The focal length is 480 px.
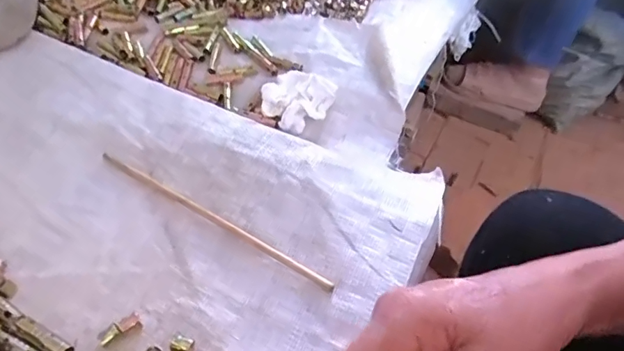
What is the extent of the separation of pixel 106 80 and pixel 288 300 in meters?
0.283

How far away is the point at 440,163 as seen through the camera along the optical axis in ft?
4.345

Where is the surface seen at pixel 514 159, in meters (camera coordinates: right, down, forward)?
(0.552, -0.043, 1.317)

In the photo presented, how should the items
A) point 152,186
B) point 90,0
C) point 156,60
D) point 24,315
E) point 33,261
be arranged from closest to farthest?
point 24,315
point 33,261
point 152,186
point 156,60
point 90,0

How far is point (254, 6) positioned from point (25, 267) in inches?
14.43

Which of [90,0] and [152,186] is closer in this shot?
[152,186]

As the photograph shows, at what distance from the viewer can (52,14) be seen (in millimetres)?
525

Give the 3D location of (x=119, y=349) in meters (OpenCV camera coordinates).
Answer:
(-0.120, 0.108, 0.300)

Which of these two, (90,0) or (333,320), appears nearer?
(333,320)

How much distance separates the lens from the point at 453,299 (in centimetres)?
22.0

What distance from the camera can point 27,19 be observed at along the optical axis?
509 millimetres

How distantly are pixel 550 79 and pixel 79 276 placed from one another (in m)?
1.186

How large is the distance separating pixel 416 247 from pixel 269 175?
123 mm

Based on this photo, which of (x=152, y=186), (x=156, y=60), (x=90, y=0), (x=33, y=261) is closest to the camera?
(x=33, y=261)

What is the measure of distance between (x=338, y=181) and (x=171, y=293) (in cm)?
14.4

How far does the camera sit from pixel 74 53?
49.1cm

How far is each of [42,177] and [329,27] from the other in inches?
12.45

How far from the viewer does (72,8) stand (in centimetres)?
54.4

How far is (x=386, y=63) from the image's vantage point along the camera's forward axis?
0.477 metres

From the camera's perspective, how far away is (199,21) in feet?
1.821

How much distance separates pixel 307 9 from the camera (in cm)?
56.0

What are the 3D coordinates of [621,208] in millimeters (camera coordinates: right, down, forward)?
(901, 96, 1405)

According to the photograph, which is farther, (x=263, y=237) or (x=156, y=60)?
(x=156, y=60)
